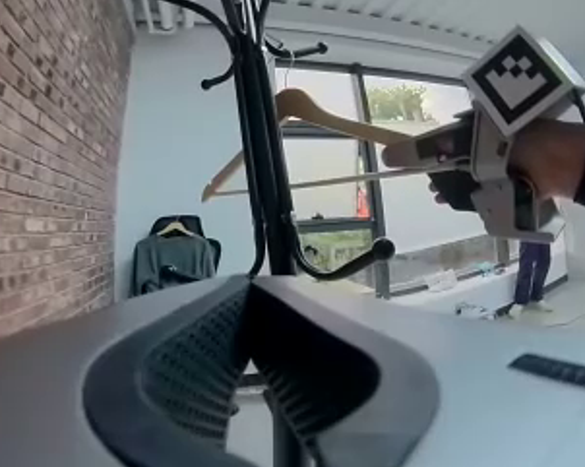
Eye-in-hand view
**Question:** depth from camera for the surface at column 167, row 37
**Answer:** about 69.1 inches

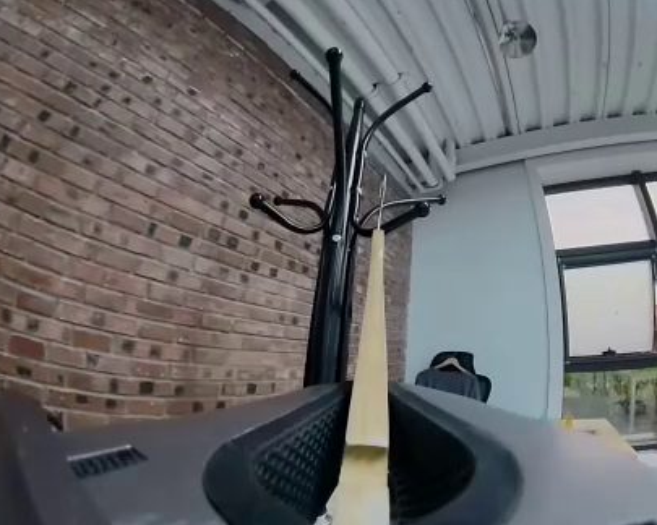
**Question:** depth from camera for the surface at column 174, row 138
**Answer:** about 29.2 inches

